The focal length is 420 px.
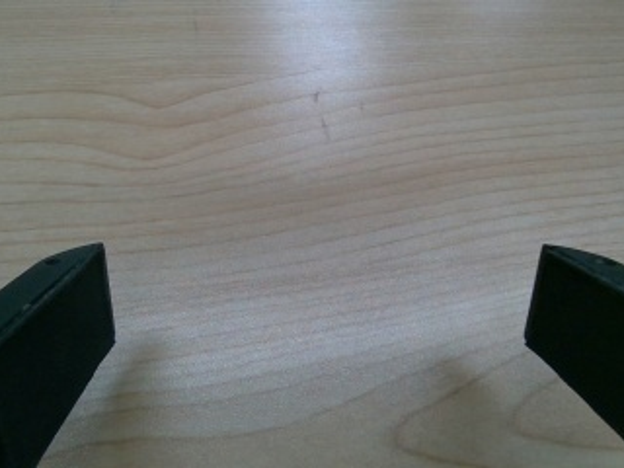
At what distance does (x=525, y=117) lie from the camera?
0.538 ft

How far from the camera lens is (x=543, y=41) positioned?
0.19m

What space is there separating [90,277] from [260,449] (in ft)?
0.18

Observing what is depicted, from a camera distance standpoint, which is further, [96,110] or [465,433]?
[96,110]

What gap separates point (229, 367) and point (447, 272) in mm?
67

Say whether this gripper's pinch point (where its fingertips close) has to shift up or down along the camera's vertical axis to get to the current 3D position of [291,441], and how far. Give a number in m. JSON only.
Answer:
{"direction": "down", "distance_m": 0.040}

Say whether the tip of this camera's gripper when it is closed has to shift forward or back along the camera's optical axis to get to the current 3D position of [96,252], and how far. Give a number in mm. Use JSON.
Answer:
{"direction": "back", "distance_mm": 36}

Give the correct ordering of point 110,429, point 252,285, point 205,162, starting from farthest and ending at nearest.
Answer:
point 205,162, point 252,285, point 110,429

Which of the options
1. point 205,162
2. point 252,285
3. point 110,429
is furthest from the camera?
point 205,162

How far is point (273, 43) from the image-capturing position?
0.576ft

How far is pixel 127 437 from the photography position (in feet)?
0.31

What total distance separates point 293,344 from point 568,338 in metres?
0.06

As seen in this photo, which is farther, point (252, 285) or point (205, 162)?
point (205, 162)

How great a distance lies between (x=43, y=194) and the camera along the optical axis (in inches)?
4.94

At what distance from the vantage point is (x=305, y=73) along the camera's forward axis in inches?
6.57

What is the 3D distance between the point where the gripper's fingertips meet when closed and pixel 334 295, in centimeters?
1.1

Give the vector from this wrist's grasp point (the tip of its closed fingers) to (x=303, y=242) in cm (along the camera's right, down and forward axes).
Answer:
(-0.4, -0.5, 1.2)

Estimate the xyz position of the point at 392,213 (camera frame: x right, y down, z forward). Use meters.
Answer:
(0.025, -0.006, 0.134)

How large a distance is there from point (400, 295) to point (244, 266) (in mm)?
44

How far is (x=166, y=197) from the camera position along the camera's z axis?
129mm

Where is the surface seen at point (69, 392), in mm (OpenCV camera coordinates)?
(-42, 27, 69)

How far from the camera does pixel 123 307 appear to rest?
10.9 cm

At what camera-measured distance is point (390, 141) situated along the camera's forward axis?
151 millimetres

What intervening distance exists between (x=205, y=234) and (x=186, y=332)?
30 mm

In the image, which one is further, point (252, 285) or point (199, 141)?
point (199, 141)

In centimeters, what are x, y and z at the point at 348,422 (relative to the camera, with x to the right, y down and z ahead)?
(0.8, 4.4, 10.0)

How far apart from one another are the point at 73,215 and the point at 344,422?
97mm
